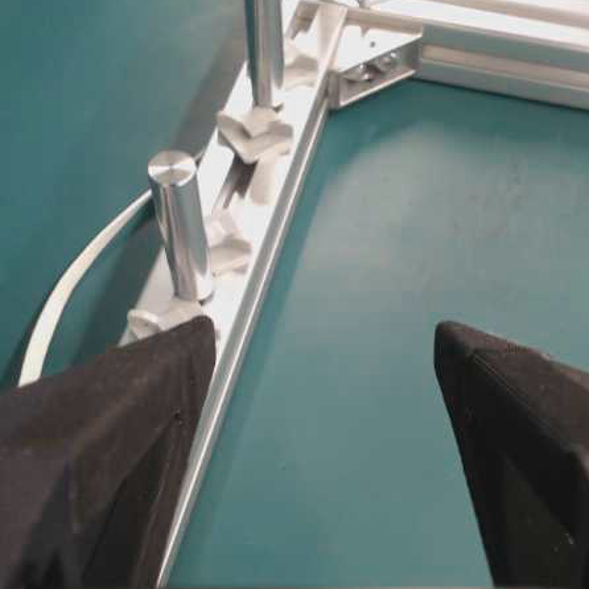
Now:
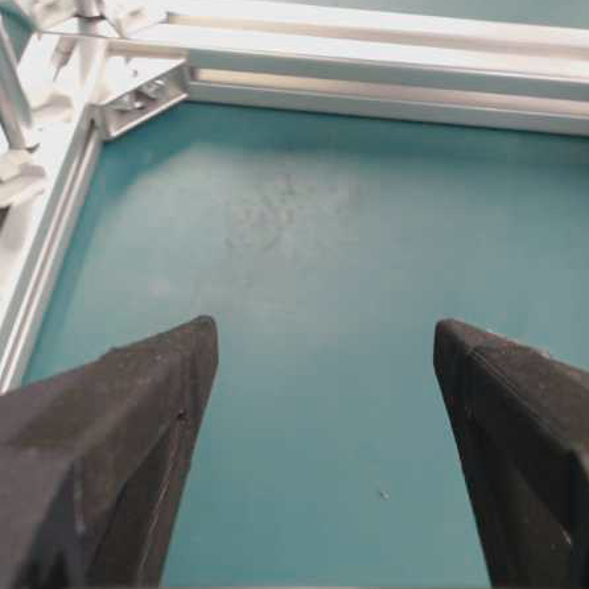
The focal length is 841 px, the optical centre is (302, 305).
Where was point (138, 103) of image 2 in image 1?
[366, 75]
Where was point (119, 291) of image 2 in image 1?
[345, 260]
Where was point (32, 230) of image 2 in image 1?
[278, 188]
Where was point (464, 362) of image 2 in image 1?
on the gripper
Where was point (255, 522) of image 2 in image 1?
hidden
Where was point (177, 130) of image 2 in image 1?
[401, 106]
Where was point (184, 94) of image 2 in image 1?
[411, 71]
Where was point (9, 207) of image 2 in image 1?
[256, 164]
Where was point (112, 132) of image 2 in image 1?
[341, 102]
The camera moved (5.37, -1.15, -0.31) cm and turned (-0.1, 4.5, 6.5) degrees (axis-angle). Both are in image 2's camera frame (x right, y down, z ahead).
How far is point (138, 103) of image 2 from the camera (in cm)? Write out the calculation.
In image 1: (366, 75)
Lens distortion: small
Corrected for the turn = (366, 75) rotated by (0.1, -4.5, -6.5) degrees = (274, 72)
Shift in x = 274 - 138 = 136 px
Pixels from centre = 274 - 302 = -28 px
Depth = (focal length × move right - pixels from centre × move ahead) / shift = (841 × 5.37 - (-28) × (-0.31)) / 136 = (4516.17 - 8.68) / 136 = 4507.49 / 136 = 33.1 cm
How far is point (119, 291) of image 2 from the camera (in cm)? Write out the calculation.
In image 1: (345, 260)
Lens distortion: small
Corrected for the turn = (345, 260) rotated by (0.1, -4.5, -6.5) degrees = (274, 258)
Shift in x = 274 - 119 = 155 px
Pixels from centre = 274 - 302 = -28 px
Depth = (focal length × move right - pixels from centre × move ahead) / shift = (841 × 5.37 - (-28) × (-0.31)) / 155 = (4516.17 - 8.68) / 155 = 4507.49 / 155 = 29.1 cm
